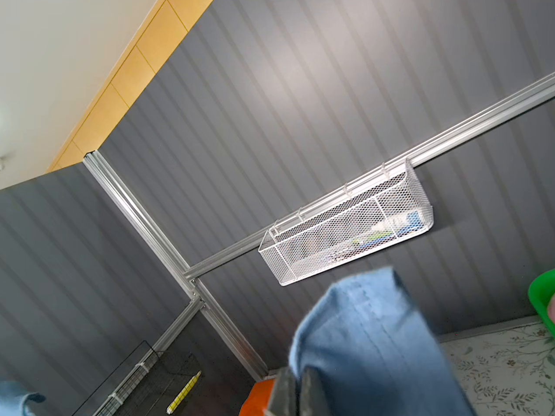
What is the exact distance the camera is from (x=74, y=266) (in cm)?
84.4

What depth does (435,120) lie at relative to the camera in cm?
57.1

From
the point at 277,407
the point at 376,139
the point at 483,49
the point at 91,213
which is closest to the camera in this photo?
the point at 277,407

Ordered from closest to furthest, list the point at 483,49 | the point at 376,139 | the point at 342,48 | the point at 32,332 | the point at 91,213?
the point at 483,49
the point at 342,48
the point at 376,139
the point at 32,332
the point at 91,213

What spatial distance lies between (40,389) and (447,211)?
0.984m

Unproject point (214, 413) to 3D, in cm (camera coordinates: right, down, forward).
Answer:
(-20.0, 62.4, 95.9)

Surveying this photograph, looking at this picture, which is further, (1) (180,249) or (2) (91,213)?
(1) (180,249)

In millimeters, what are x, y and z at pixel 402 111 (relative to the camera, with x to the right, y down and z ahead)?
(255, -184, 588)

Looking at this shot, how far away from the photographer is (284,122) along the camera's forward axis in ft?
2.293

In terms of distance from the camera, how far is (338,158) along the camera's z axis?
68.2 cm

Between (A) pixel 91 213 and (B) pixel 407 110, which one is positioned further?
(A) pixel 91 213

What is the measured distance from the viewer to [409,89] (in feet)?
1.862

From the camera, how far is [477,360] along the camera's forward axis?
0.630m

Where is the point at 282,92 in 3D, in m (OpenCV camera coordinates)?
(0.014, -0.242, 0.671)

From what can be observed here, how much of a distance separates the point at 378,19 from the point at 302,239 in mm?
434

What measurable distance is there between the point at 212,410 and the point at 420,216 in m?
0.871

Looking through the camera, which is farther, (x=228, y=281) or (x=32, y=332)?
(x=228, y=281)

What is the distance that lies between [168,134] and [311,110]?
0.421 metres

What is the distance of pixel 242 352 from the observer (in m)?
1.107

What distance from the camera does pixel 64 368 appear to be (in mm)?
739

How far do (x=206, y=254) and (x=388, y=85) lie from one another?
72.3 cm

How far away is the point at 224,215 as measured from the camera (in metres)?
0.897

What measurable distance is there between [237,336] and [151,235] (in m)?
0.457
